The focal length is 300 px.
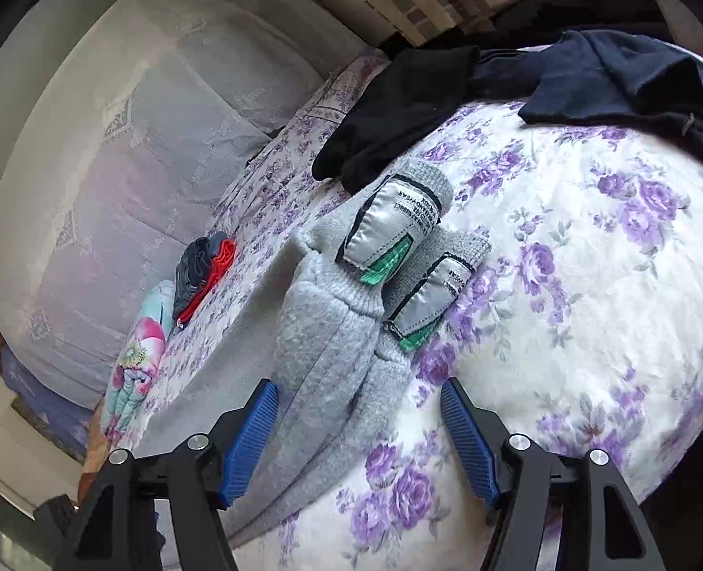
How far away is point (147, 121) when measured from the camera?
663 millimetres

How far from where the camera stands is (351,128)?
1.160ft

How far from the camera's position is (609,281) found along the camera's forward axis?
0.071 meters

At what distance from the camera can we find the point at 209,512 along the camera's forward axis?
0.142 feet

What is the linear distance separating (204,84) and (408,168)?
35.27 inches

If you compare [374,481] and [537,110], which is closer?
[374,481]

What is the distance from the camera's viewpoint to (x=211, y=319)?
48.3 cm

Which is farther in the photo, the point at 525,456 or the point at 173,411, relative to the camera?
the point at 173,411

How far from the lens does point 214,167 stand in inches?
30.52

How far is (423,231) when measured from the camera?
0.117 metres

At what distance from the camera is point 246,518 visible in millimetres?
110

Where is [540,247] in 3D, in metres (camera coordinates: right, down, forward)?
(0.073, -0.016, 0.098)

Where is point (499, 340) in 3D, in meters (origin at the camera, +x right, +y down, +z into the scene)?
(0.051, 0.018, 0.092)

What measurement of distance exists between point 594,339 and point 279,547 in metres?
0.157

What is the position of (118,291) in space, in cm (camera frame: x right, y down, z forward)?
(-86.4, 0.0, 85.2)

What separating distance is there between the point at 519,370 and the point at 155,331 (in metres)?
0.857

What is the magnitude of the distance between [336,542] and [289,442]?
47 millimetres

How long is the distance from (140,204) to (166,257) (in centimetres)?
21.3

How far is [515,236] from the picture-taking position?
0.111m

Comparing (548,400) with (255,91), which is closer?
(548,400)

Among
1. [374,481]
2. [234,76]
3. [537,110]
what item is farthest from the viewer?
[234,76]

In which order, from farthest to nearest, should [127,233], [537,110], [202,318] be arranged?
[127,233]
[202,318]
[537,110]

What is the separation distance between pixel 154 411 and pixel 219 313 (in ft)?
0.878
